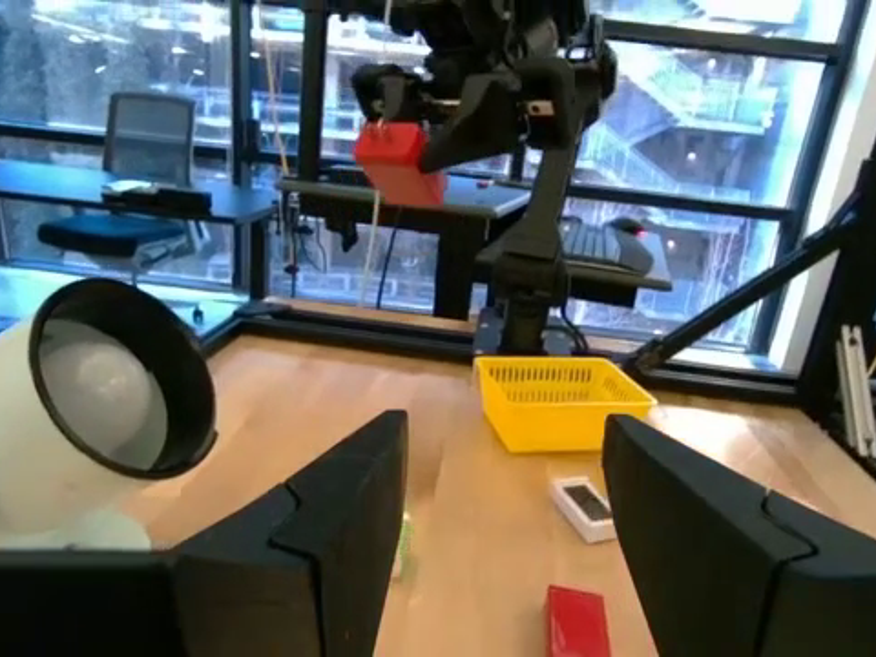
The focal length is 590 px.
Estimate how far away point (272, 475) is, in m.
0.48
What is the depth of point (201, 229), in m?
2.84
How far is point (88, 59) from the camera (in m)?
3.34
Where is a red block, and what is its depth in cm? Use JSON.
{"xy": [393, 143], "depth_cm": 40.2}
